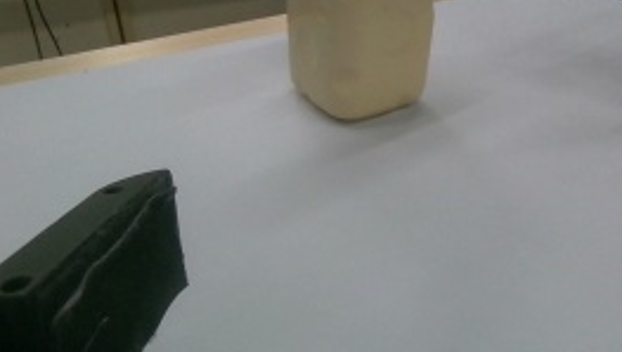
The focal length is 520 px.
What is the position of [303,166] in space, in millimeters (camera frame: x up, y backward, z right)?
(6, -310, -3)

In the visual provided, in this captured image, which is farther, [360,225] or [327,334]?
[360,225]

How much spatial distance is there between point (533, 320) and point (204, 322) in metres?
0.138

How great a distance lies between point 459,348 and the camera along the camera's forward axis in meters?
0.203

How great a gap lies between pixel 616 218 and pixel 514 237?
0.064 metres

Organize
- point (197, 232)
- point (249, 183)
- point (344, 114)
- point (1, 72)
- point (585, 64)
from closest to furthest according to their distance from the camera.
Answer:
point (197, 232) < point (249, 183) < point (344, 114) < point (585, 64) < point (1, 72)

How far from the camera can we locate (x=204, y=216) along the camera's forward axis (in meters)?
0.274

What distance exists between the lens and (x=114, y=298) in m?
0.075

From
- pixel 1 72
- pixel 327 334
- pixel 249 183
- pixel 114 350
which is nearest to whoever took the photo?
pixel 114 350

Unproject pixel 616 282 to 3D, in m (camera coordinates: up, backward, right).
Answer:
(-0.050, -0.228, 0.143)

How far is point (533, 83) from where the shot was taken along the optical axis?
40.1 cm

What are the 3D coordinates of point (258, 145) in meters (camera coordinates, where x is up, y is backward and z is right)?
(0.020, -0.330, -0.032)

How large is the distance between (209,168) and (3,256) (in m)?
0.108

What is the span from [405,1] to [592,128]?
6.39 inches

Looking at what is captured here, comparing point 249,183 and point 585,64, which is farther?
point 585,64

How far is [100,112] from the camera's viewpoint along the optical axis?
1.200 ft

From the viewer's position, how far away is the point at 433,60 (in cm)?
43.9

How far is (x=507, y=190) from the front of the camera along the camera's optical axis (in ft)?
0.943

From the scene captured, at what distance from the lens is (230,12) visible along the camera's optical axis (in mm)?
1654

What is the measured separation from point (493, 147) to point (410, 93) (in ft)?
0.233

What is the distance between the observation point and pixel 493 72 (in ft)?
1.380

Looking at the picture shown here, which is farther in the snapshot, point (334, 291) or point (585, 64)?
point (585, 64)

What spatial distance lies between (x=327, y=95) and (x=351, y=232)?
114mm
